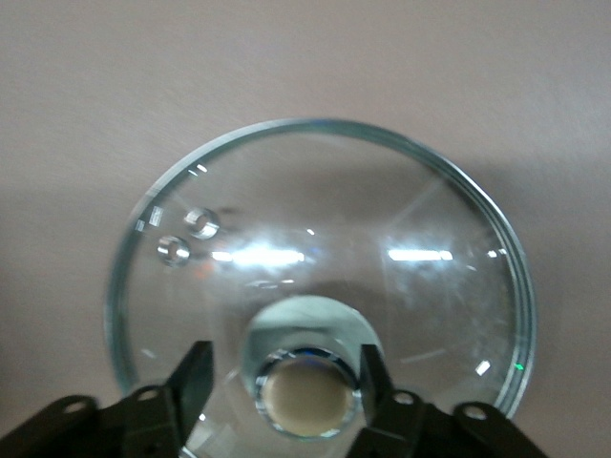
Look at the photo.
1. How far would I have to move to get from pixel <426, 442> to pixel <445, 334> in a straight line? Measure in cm.
11.9
2. Tell me the distance from the viewpoint to pixel <250, 123>. Measure in cm.
19.9
3. what depth is pixel <151, 353> at
Measure in cm.
22.3
4. What depth would a depth sensor at the camera report for pixel <445, 334>? Measure in cm.
21.3
